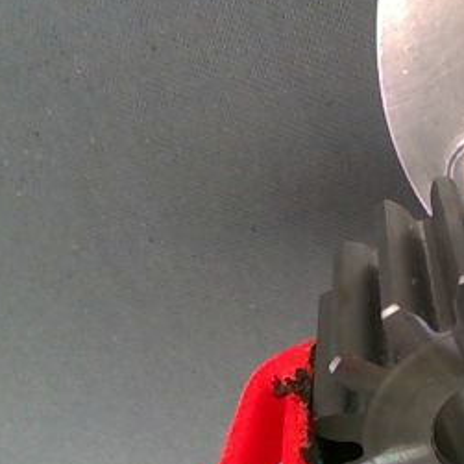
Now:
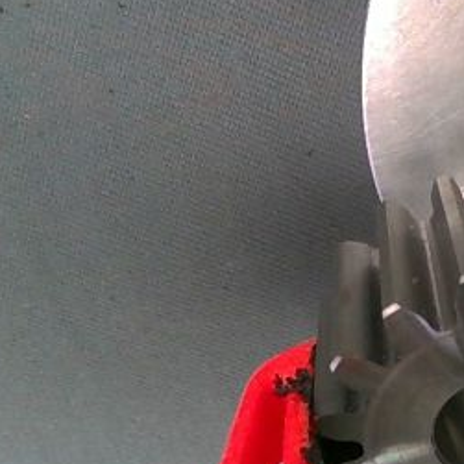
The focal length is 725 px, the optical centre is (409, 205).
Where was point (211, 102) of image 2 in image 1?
[242, 57]
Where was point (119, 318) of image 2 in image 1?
[157, 259]
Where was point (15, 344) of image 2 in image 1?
[63, 284]
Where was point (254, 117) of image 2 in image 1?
[280, 70]
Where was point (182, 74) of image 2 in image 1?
[216, 32]
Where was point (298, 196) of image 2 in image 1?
[319, 143]
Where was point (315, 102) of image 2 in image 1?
[334, 56]
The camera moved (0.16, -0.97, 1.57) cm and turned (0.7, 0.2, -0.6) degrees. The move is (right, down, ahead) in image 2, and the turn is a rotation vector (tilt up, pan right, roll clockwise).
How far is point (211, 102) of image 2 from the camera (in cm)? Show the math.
In image 1: (242, 57)
Lens distortion: small
Corrected for the turn = (242, 57) rotated by (-0.7, -0.2, 0.6) degrees = (241, 64)
Shift in y = 64 - 102 = -38 px
Pixels from centre = 64 - 205 = -141 px
Depth = (focal length * move down - pixels from centre * move ahead) / shift = (725 * (-0.97) - (-141) * 1.57) / (-38) = (-703.25 - (-221.37)) / (-38) = -481.88 / (-38) = 12.7 cm
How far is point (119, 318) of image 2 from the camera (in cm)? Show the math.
In image 1: (157, 259)
Lens distortion: small
Corrected for the turn = (157, 259) rotated by (-0.7, -0.2, 0.6) degrees = (153, 265)
Shift in y = 265 - 318 = -53 px
Pixels from centre = 265 - 205 = 60 px
Depth = (focal length * move down - pixels from centre * move ahead) / shift = (725 * (-0.97) - 60 * 1.57) / (-53) = (-703.25 - 94.2) / (-53) = -797.45 / (-53) = 15.0 cm
